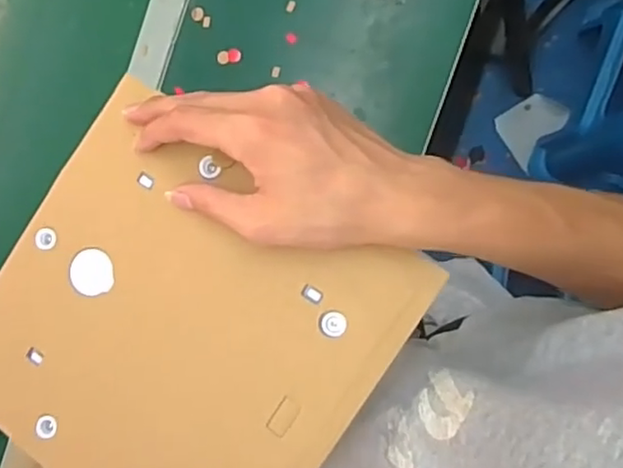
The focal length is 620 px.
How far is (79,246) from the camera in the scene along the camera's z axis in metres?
0.347

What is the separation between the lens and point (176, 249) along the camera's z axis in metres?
0.341

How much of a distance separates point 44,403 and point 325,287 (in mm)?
176

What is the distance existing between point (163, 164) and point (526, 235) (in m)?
0.196

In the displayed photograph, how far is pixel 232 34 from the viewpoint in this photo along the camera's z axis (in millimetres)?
678

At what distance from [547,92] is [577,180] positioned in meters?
0.238

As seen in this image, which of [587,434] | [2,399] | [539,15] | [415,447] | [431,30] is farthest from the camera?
[539,15]

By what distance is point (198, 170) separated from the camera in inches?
13.36

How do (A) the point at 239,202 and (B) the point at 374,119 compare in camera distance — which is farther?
(B) the point at 374,119

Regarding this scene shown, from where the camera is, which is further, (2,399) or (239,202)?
(2,399)

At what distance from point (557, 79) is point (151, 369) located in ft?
4.149

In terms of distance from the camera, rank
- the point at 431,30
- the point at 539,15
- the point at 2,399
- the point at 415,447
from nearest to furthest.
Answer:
the point at 415,447
the point at 2,399
the point at 431,30
the point at 539,15

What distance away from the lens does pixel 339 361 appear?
1.045 ft

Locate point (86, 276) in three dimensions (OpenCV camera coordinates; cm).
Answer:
(-13.1, 2.5, 34.4)

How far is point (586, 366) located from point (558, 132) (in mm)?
1100

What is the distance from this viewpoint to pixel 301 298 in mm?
326

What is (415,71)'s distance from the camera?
67.5 centimetres

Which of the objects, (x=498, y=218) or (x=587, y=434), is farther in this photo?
(x=498, y=218)

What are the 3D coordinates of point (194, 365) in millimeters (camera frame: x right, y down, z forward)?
(-65, 73, 334)

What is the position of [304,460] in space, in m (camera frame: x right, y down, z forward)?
(-0.004, 0.116, 0.314)

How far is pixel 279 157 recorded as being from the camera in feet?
0.968

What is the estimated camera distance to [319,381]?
12.50 inches

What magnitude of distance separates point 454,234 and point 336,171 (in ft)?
0.217
